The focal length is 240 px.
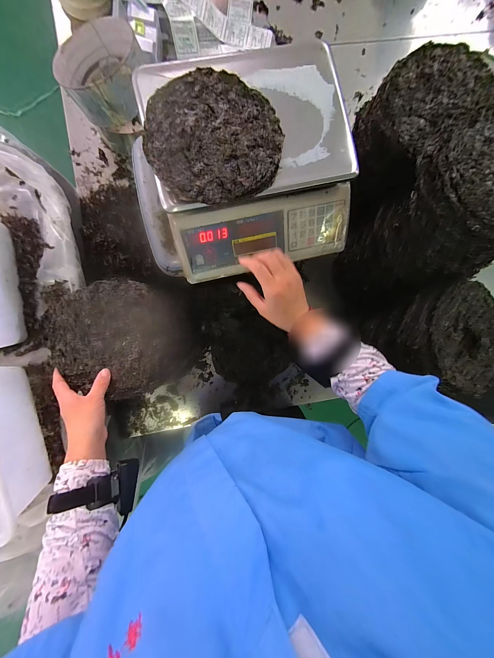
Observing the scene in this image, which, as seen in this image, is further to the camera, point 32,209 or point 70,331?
point 32,209

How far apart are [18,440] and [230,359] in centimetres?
43.0

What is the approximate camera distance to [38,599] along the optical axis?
250mm

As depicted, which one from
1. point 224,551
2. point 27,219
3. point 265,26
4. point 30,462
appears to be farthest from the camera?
point 265,26

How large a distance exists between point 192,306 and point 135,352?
23.2 centimetres

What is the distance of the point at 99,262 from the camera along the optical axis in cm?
58.7

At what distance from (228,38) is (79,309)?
0.873 meters

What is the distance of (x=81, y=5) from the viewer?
0.626 metres

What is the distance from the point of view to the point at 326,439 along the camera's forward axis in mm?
421

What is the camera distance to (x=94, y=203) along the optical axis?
639 millimetres

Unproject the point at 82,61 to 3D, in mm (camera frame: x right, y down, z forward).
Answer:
(-383, -622, 562)

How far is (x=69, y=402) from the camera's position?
1.208 ft

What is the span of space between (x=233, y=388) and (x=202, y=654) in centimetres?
51.0

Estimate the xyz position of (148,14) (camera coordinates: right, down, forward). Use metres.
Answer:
(-0.244, -0.780, 0.599)

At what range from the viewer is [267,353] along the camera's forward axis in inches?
25.18

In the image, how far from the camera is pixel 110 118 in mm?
546

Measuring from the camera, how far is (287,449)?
0.273 metres

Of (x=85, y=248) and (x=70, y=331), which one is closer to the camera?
(x=70, y=331)

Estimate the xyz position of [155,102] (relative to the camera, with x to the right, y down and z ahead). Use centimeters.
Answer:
(-13.6, -33.6, 35.8)

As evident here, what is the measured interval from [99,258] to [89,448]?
44.7 centimetres

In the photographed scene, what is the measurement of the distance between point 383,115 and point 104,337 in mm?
647

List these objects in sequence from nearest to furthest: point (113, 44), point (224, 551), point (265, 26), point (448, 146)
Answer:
1. point (224, 551)
2. point (448, 146)
3. point (113, 44)
4. point (265, 26)

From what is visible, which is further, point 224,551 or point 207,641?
point 224,551
